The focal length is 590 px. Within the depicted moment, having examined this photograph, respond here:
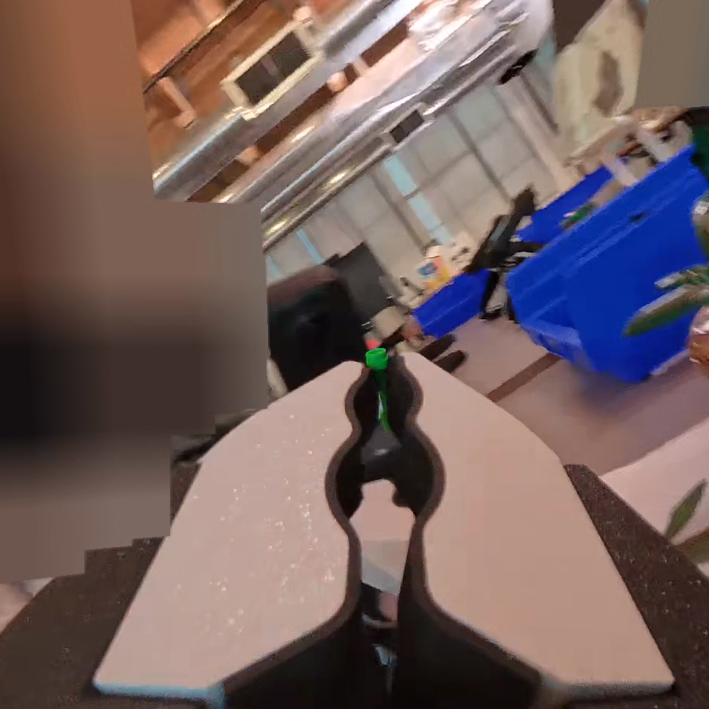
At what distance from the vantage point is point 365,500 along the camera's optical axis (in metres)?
0.213

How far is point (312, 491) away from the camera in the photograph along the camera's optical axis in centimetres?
8.7

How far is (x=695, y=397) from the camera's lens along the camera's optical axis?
356 mm

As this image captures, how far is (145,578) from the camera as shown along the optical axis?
7.4cm

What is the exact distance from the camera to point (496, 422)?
0.335 feet

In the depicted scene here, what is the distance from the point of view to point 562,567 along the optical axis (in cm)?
7.3

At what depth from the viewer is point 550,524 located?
79mm

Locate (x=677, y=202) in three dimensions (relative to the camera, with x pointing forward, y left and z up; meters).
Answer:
(0.400, -0.222, 0.099)

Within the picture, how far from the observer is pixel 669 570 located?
71mm

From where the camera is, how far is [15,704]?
0.060 m

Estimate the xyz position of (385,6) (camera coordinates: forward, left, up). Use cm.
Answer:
(462.6, -26.1, 249.3)
